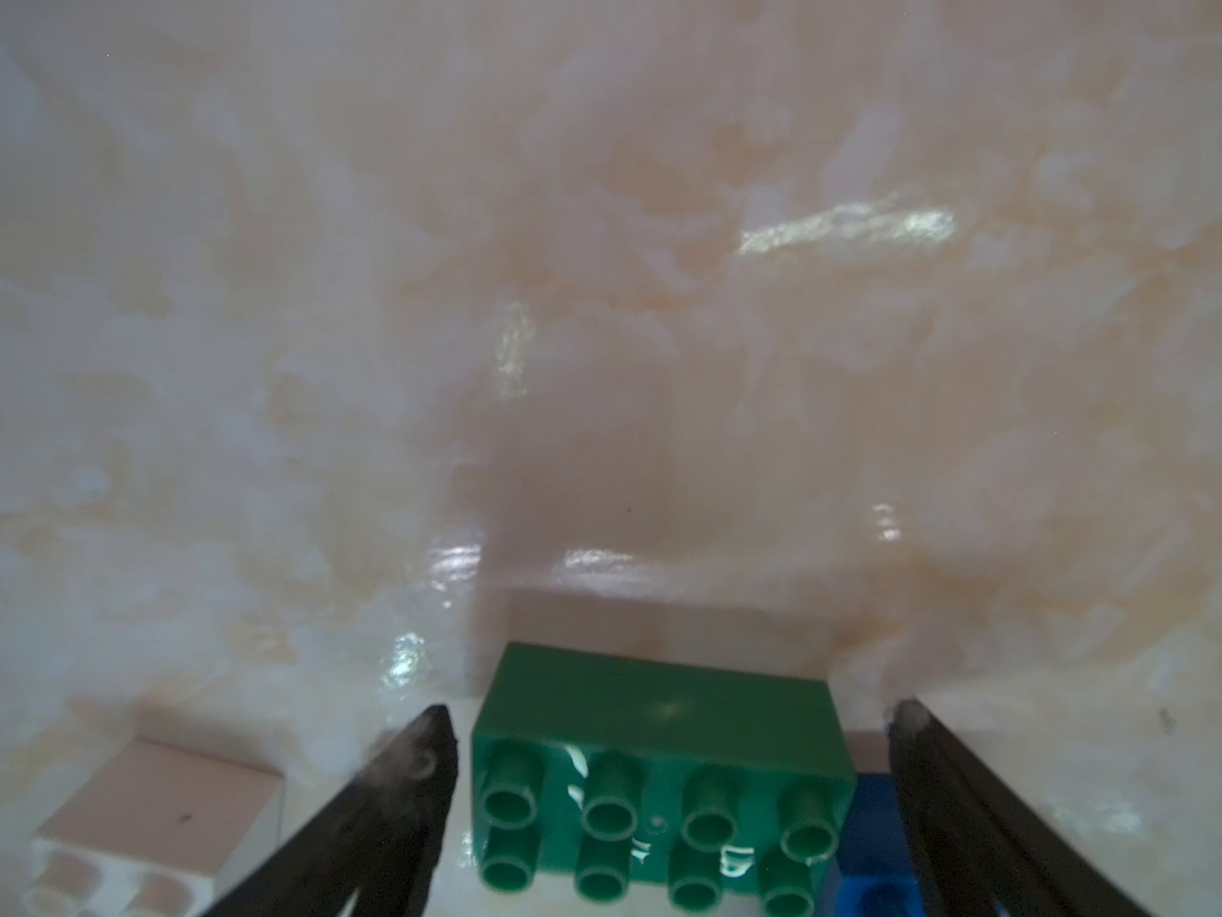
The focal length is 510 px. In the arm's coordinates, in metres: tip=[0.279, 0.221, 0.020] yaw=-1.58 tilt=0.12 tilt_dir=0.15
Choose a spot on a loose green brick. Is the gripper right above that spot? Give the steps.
Loose green brick: pixel (661, 769)
Where the gripper would land: (664, 744)
Gap right in the picture ≈ 0.000 m
Gap up in the picture ≈ 0.007 m, ignoring height (the point only appears below the landing spot because of the viewpoint)
Picture right, in the arm's axes = (cos(yaw), sin(yaw)) = (cos(-1.58), sin(-1.58)) = (-0.009, -1.000)
Picture up, in the arm's axes = (-sin(yaw), cos(yaw)) = (1.000, -0.009)
Move = gap right × picture right + gap up × picture up = 0.000 × (-0.009, -1.000) + 0.007 × (1.000, -0.009) = (0.007, 0.000) m
New position = tip + move = (0.279, 0.221) + (0.007, 0.000) = (0.286, 0.221) m
Distance to move = √(0.007² + 0.000²) = 0.007 m
Lined up (within 0.02 m)? 0.007 < 0.02, so yes
